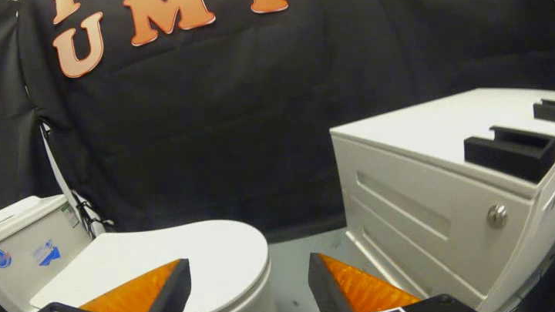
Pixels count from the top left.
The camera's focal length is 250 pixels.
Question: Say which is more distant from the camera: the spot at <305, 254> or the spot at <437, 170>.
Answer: spot at <305, 254>

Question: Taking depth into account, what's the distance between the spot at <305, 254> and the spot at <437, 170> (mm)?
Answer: 967

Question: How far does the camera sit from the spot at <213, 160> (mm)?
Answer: 1109

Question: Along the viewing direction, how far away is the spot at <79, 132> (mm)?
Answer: 1031

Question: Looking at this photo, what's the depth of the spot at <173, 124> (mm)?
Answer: 1039

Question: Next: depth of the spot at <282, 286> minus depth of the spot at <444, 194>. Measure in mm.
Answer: 616

